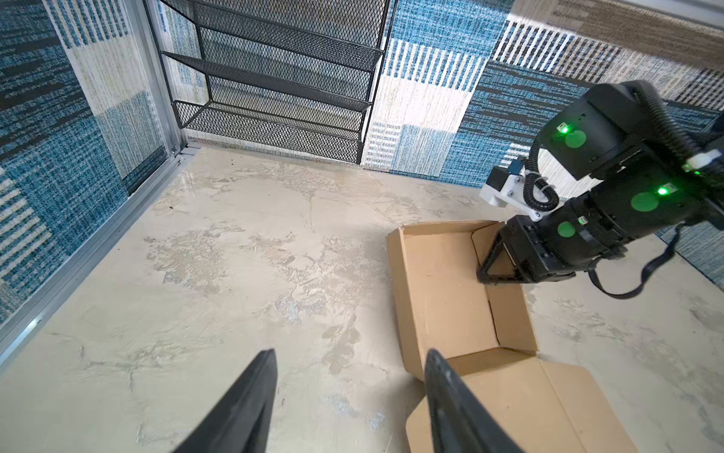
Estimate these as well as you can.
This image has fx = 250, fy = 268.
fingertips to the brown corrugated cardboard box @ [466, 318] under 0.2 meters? Nope.
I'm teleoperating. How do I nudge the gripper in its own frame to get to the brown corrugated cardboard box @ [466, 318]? 0.164 meters to the right, then 0.178 meters down, then 0.186 meters forward.
